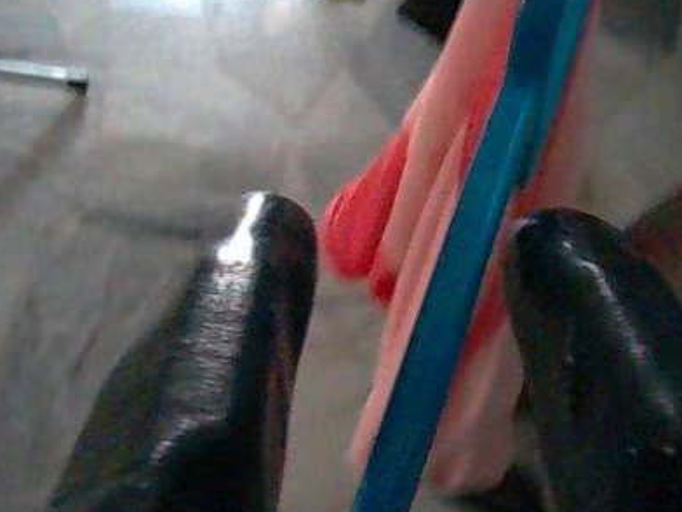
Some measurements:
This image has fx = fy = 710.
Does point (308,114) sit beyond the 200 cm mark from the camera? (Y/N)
N
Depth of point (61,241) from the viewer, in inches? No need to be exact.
35 in
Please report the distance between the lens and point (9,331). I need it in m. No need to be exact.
0.84 m
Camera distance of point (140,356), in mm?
67 mm
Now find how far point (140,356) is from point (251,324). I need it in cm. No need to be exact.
1 cm
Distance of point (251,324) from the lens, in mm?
68 mm
